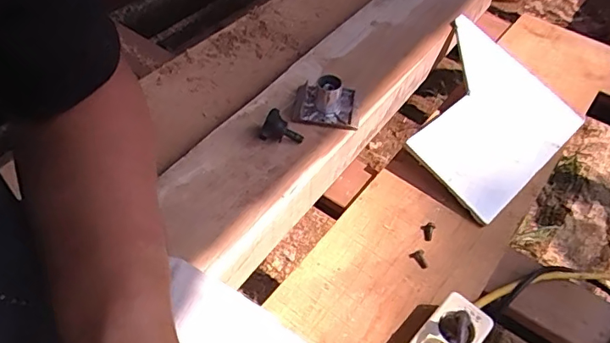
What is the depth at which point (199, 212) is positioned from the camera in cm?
59.7

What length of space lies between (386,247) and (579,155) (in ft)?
6.719

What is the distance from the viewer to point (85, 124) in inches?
12.23

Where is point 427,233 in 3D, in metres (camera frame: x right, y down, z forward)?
(0.159, 0.080, 0.664)

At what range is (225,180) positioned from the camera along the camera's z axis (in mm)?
619

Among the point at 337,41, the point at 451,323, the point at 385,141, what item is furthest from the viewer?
the point at 385,141

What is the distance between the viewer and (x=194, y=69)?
84.4 centimetres

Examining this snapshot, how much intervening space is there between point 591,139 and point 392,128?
3.182 feet

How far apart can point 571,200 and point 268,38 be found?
1714 millimetres

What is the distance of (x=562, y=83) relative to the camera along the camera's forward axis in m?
0.959

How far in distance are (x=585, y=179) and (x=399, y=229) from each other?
1.871 meters

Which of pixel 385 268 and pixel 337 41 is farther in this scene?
pixel 337 41

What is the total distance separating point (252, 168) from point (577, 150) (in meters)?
2.188

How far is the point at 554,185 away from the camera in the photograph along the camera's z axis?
2.157 m

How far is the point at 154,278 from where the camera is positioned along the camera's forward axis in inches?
10.12

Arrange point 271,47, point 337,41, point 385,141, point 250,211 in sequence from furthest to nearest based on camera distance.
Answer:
point 385,141 > point 271,47 > point 337,41 > point 250,211

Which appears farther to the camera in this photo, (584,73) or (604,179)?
(604,179)

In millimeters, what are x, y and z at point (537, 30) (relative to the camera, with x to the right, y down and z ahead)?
(482, -294, 1054)

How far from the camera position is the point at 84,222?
277mm

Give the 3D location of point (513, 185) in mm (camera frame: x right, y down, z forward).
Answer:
(289, 18, 710)

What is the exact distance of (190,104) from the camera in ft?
2.597

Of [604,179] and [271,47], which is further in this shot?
[604,179]

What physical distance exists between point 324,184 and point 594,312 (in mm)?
366
